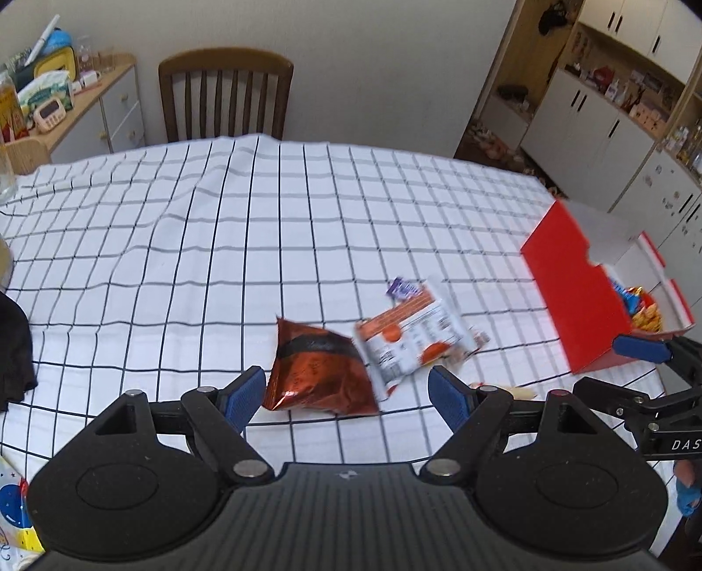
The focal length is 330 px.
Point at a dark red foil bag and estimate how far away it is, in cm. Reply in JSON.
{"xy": [316, 369], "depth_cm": 21.4}
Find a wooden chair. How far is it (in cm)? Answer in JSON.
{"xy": [227, 60], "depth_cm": 74.1}
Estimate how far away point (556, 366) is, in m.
0.322
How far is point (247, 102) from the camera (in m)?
0.866
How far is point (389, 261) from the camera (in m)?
0.363
